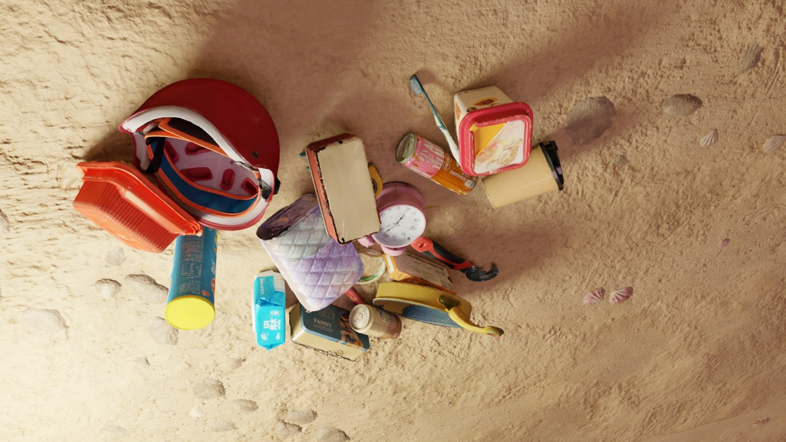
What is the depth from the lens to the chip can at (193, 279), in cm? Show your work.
Opposite edges: (192, 235), (189, 330)
Physical size parallel to the image plane ≈ 15.2 cm
Size in the image = √((192 - 189)² + (330 - 235)²) = 95 px
Focal length ≈ 560 px
Depth = focal length × physical size / size in the image = 560 × 15.2 / 95 = 89.6 cm
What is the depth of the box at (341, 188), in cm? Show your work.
Opposite edges: (329, 137), (361, 238)
Physical size parallel to the image plane ≈ 17.1 cm
Size in the image = √((361 - 329)² + (238 - 137)²) = 106 px
Depth = focal length × physical size / size in the image = 560 × 17.1 / 106 = 90.3 cm
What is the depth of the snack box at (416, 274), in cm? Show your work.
Opposite edges: (385, 262), (450, 277)
Physical size parallel to the image plane ≈ 13.1 cm
Size in the image = √((450 - 385)² + (277 - 262)²) = 67 px
Depth = focal length × physical size / size in the image = 560 × 13.1 / 67 = 109.5 cm
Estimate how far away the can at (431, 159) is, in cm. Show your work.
Opposite edges: (398, 143), (475, 184)
Physical size parallel to the image plane ≈ 15.0 cm
Size in the image = √((475 - 398)² + (184 - 143)²) = 87 px
Depth = focal length × physical size / size in the image = 560 × 15.0 / 87 = 96.6 cm
